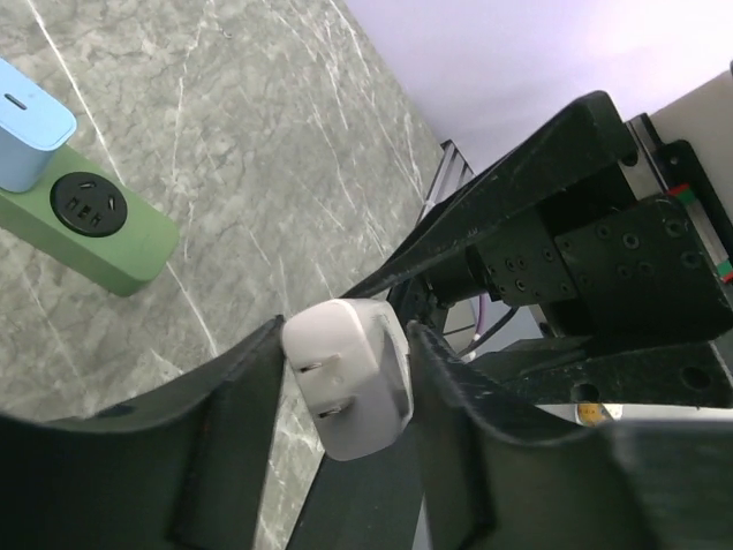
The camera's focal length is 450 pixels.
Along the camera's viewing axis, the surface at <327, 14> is 55.1 cm out.
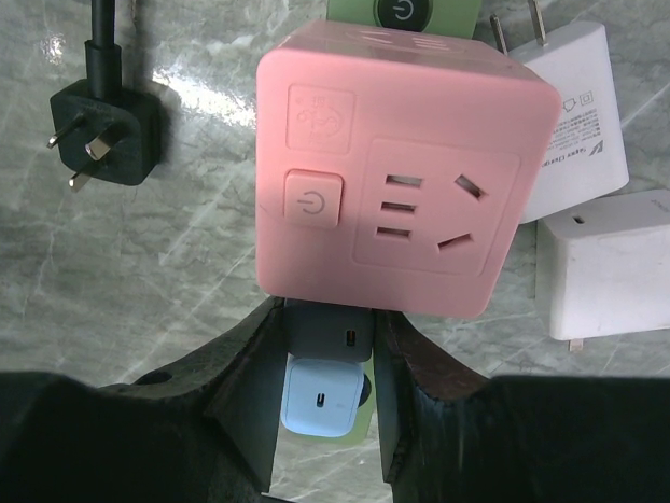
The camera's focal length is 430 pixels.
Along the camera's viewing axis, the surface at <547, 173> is 15.2 cm out.
